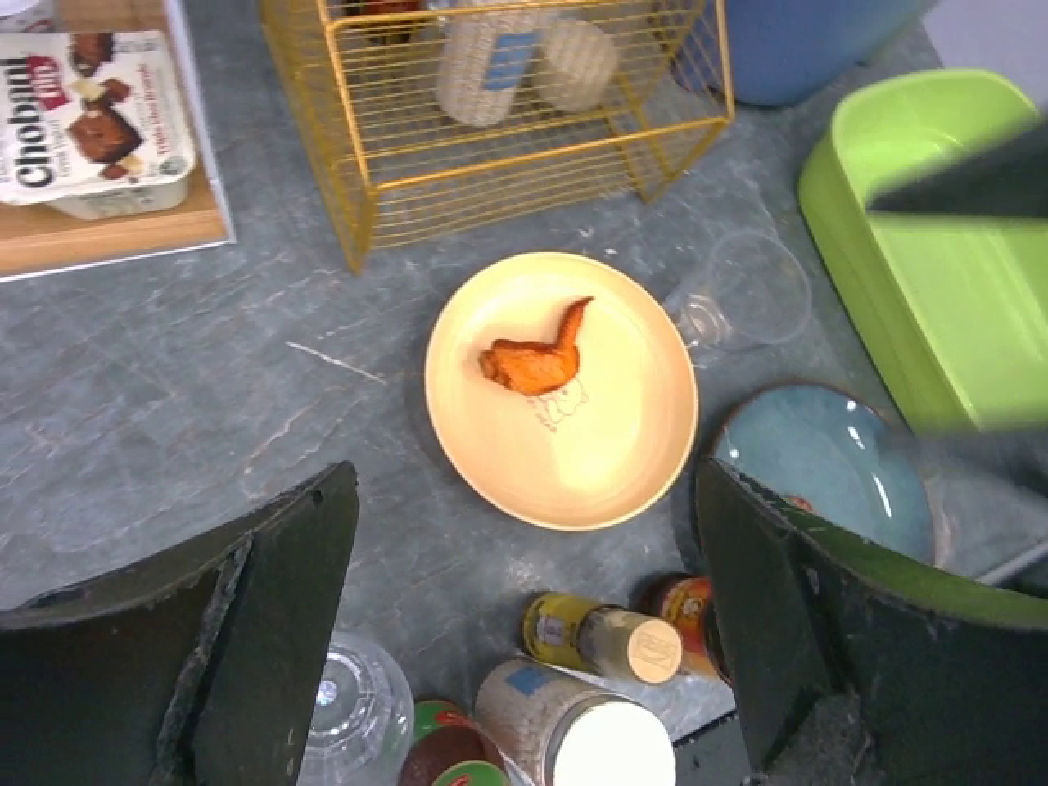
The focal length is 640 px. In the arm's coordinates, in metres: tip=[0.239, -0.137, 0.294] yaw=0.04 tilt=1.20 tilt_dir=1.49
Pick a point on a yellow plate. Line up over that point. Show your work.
Yellow plate: at (580, 457)
Going straight down, the gripper lands at: (402, 557)
Offset right in the image ≈ 0.121 m
Offset up in the image ≈ 0.069 m
Image right, in the arm's axes = (cos(yaw), sin(yaw)) = (cos(0.04), sin(0.04)) = (0.999, 0.040)
Image up, in the arm's axes = (-sin(yaw), cos(yaw)) = (-0.040, 0.999)
Move = offset right × image right + offset up × image up = 0.121 × (0.999, 0.040) + 0.069 × (-0.040, 0.999) = (0.118, 0.074) m
Target = tip + move = (0.239, -0.137) + (0.118, 0.074) = (0.357, -0.063) m
Distance to move = √(0.118² + 0.074²) = 0.139 m
Lined up before the move (within 0.02 m)? 0.139 ≥ 0.02, so no
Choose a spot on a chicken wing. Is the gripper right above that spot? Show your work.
Chicken wing: at (526, 367)
Going straight down, the gripper lands at: (402, 557)
Offset right in the image ≈ 0.075 m
Offset up in the image ≈ 0.125 m
Image right, in the arm's axes = (cos(yaw), sin(yaw)) = (cos(0.04), sin(0.04)) = (0.999, 0.040)
Image up, in the arm's axes = (-sin(yaw), cos(yaw)) = (-0.040, 0.999)
Move = offset right × image right + offset up × image up = 0.075 × (0.999, 0.040) + 0.125 × (-0.040, 0.999) = (0.070, 0.128) m
Target = tip + move = (0.239, -0.137) + (0.070, 0.128) = (0.309, -0.009) m
Distance to move = √(0.070² + 0.128²) = 0.146 m
Lined up (within 0.02 m)? 0.146 ≥ 0.02, so no
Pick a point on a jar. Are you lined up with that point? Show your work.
Jar: at (580, 634)
Going straight down, the gripper lands at: (402, 557)
Offset right in the image ≈ 0.082 m
Offset up in the image ≈ -0.044 m
Image right, in the arm's axes = (cos(yaw), sin(yaw)) = (cos(0.04), sin(0.04)) = (0.999, 0.040)
Image up, in the arm's axes = (-sin(yaw), cos(yaw)) = (-0.040, 0.999)
Move = offset right × image right + offset up × image up = 0.082 × (0.999, 0.040) + (-0.044) × (-0.040, 0.999) = (0.084, -0.041) m
Target = tip + move = (0.239, -0.137) + (0.084, -0.041) = (0.323, -0.178) m
Distance to move = √(0.084² + (-0.041)²) = 0.093 m
Lined up (within 0.02 m)? 0.093 ≥ 0.02, so no
